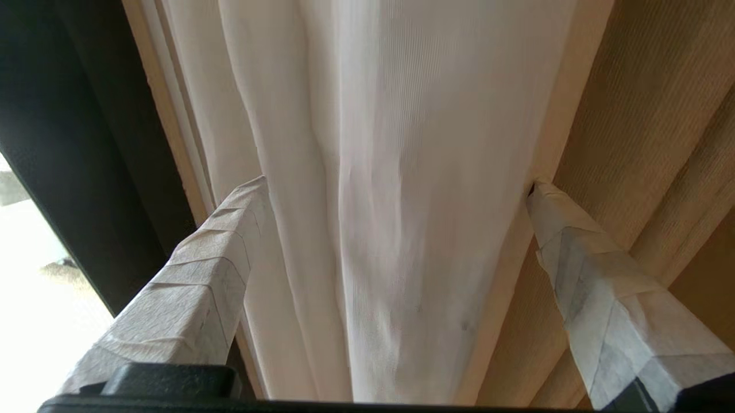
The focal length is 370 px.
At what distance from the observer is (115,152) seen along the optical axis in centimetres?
37.4

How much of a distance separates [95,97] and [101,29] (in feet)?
0.206

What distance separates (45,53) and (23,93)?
4.0cm

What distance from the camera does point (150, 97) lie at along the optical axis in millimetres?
353

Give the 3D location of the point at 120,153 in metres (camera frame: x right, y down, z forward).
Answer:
(-0.261, -0.060, 0.377)

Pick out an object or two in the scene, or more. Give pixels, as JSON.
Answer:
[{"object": "sheer white curtain", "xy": [391, 172]}, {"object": "thick beige curtain", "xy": [649, 114]}]

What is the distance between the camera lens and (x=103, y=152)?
1.207 ft

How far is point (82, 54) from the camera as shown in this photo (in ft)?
1.059

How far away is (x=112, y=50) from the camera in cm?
32.7

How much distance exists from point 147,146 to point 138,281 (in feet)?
0.567

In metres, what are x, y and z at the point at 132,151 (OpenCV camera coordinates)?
(-0.250, -0.062, 0.379)

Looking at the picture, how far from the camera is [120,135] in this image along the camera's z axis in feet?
1.208

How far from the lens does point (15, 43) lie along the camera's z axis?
296 millimetres

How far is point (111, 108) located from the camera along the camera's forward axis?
0.352 meters
